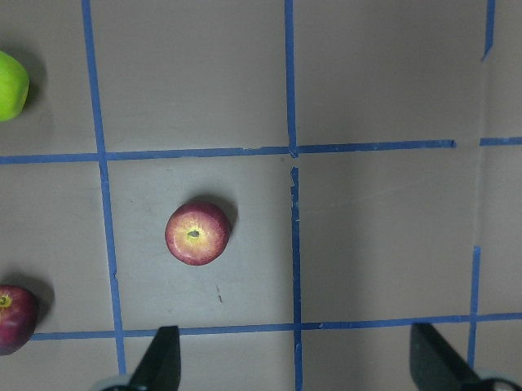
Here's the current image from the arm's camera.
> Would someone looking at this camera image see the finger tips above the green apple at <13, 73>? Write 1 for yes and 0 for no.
0.
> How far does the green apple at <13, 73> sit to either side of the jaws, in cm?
That's 28.5 centimeters to the left.
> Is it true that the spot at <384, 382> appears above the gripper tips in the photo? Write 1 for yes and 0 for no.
0.
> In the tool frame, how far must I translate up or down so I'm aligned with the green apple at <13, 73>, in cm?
The gripper should go 16.2 centimeters up.
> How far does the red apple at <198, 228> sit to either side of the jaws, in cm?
That's 8.7 centimeters to the left.
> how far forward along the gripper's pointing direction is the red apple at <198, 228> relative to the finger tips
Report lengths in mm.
Looks like 266 millimeters.
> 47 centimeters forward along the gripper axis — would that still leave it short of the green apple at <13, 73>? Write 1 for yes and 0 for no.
0
